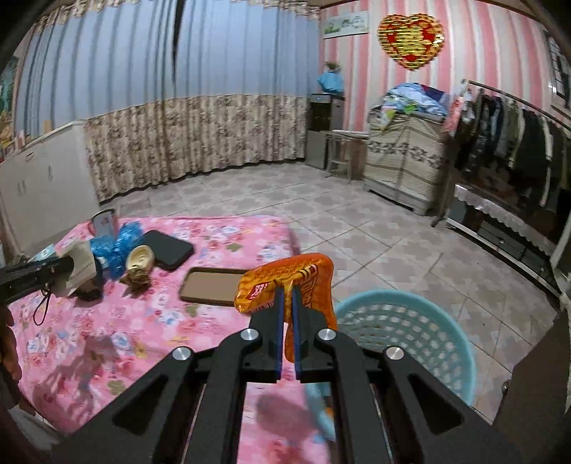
[request] Is the point at (402, 90) farther from the camera than the orange wrapper @ (286, 277)? Return a boolean.
[reply] true
[request] Is the point at (316, 116) farther from the camera than the point at (184, 309)? Return a boolean.
[reply] true
[request] Is the point at (318, 235) farther from the camera than the basket @ (443, 321)? Return a boolean.
[reply] true
[request] Is the point at (468, 277) farther from the camera than the point at (228, 122)? Return a boolean.
[reply] false
[request] I want to know how far the point at (375, 303) is from the camera. Reply in plain English.
[reply] It's roughly 12.3 inches from the lens.
